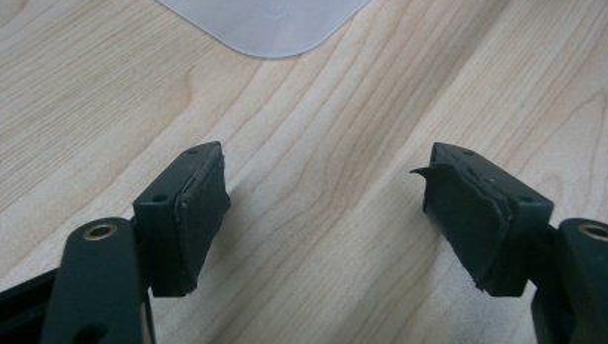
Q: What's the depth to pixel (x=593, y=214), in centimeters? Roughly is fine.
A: Approximately 11 centimeters
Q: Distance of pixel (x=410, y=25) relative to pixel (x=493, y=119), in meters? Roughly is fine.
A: Approximately 0.06 meters
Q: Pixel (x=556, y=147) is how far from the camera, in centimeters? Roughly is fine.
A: Approximately 12 centimeters
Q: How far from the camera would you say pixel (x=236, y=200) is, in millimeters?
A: Approximately 107 millimeters
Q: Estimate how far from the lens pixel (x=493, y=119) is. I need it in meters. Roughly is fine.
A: Approximately 0.12 meters
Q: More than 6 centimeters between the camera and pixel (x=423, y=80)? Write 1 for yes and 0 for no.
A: 1
